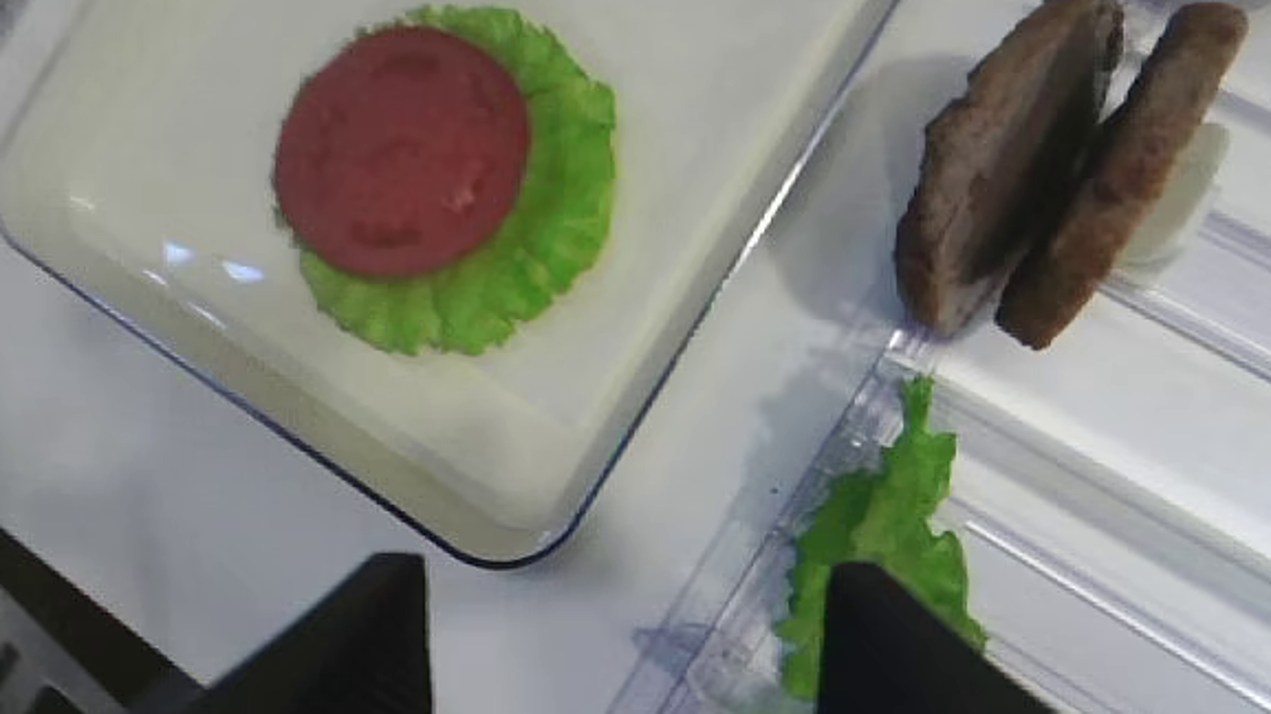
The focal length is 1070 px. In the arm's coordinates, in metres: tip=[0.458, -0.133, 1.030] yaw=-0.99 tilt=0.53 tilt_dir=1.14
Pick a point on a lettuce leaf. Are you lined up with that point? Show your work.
Lettuce leaf: pixel (470, 305)
Spot straight below the gripper: (835, 526)
Offset right in the image ≈ -0.114 m
Offset up in the image ≈ 0.067 m
Image right, in the arm's axes = (cos(yaw), sin(yaw)) = (cos(-0.99), sin(-0.99)) = (0.549, -0.836)
Image up, in the arm's axes = (-sin(yaw), cos(yaw)) = (0.836, 0.549)
Move = offset right × image right + offset up × image up = -0.114 × (0.549, -0.836) + 0.067 × (0.836, 0.549) = (-0.007, 0.132) m
Target = tip + move = (0.458, -0.133) + (-0.007, 0.132) = (0.451, -0.001) m
Length of the move = √((-0.007)² + 0.132²) = 0.132 m
Lined up (within 0.02 m)? 0.132 ≥ 0.02, so no
